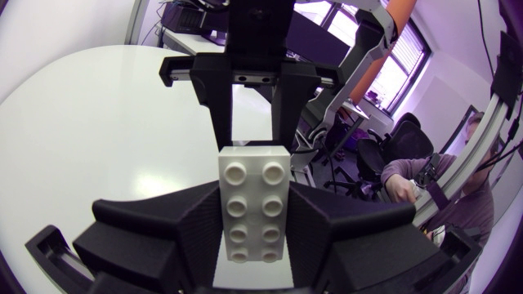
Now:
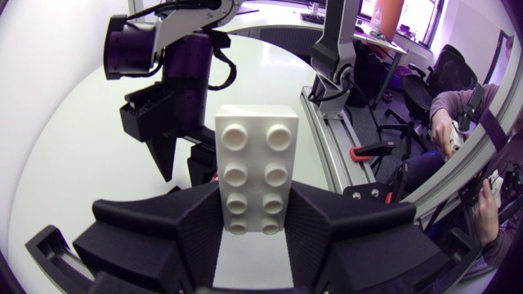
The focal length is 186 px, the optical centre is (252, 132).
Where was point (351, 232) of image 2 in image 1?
on the gripper
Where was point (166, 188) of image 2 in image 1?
hidden
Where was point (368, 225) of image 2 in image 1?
on the gripper
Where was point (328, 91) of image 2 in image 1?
[301, 147]
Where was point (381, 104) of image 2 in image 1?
[332, 162]
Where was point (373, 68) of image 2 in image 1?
[332, 127]
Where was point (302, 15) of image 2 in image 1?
hidden
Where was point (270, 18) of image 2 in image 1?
hidden
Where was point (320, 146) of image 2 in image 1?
hidden
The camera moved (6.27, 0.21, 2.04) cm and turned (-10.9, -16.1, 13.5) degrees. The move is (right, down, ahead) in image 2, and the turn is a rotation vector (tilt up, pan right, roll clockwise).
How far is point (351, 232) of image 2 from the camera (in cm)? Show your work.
Match in image 1: it moves with the camera, so can't triangulate
Estimated depth ≈ 3.7 cm
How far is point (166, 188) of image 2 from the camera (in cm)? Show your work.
Match in image 1: hidden, so can't triangulate
Estimated depth ≈ 27.6 cm
